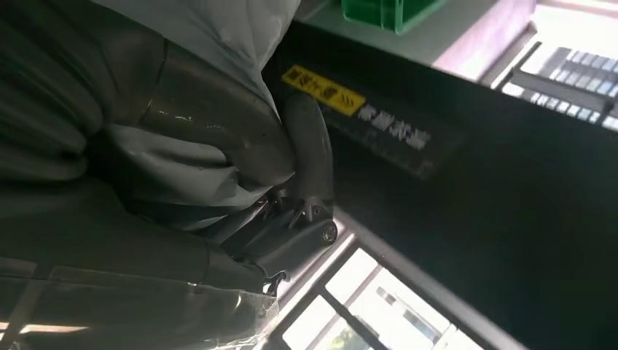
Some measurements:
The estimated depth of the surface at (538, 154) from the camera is 20 cm.
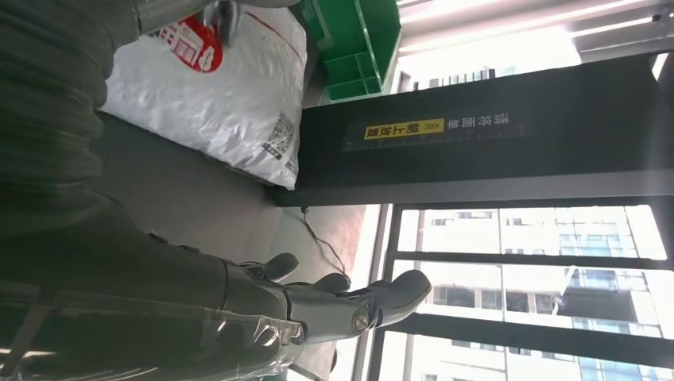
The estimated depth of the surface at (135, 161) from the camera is 25 cm.
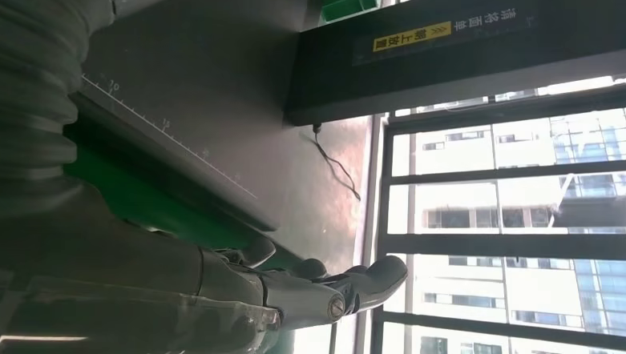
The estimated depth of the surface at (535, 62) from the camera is 32 cm.
